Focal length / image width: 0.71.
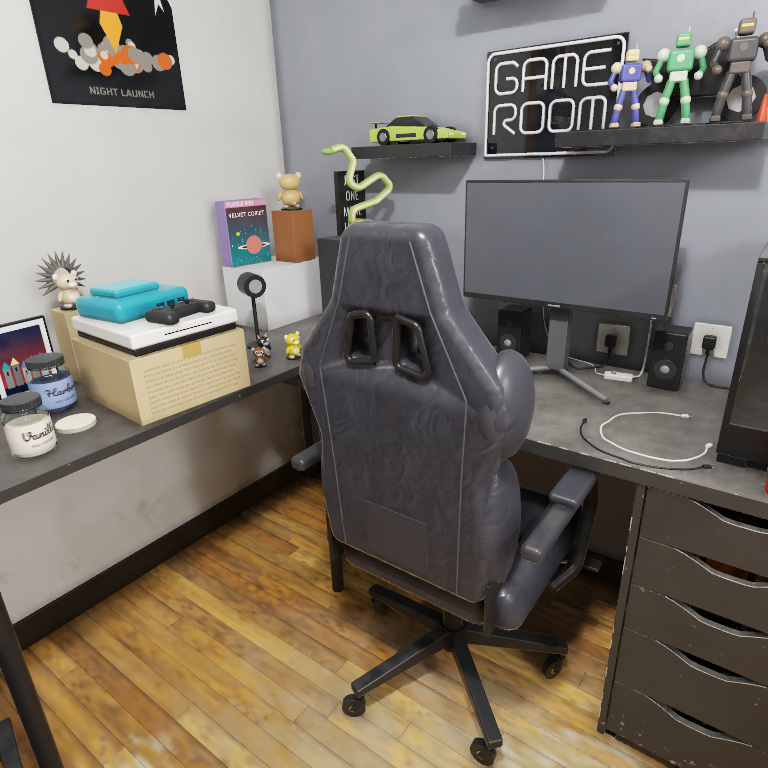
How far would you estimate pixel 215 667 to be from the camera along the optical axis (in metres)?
1.553

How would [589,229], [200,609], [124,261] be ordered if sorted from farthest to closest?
[200,609] > [124,261] > [589,229]

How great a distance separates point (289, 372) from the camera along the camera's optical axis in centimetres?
151.0

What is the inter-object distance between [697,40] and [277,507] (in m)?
1.986

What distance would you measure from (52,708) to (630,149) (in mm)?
2059

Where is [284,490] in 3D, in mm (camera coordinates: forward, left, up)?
(2381, 426, -456)

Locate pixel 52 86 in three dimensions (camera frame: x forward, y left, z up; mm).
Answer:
(1407, 838, 752)

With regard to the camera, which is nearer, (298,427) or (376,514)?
(376,514)

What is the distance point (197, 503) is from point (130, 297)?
3.396 feet

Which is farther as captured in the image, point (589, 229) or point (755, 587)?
point (589, 229)

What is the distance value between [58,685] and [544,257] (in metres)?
1.718

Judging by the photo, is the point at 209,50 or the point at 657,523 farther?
the point at 209,50

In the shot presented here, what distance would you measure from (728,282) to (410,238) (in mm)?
941

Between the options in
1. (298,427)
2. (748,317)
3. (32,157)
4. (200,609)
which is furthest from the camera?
(298,427)

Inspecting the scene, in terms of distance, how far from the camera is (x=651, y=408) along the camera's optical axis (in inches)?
51.45

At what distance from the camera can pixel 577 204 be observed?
1.291 meters

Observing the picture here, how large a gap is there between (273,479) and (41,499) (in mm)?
913

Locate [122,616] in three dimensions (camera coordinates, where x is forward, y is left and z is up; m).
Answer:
(1.740, 0.818, -0.727)

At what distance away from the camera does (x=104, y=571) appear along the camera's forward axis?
179.5 centimetres

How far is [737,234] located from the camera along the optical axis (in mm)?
1313

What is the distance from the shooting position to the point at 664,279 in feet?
4.048

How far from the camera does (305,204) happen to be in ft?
6.796

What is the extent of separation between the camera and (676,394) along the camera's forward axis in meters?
1.377
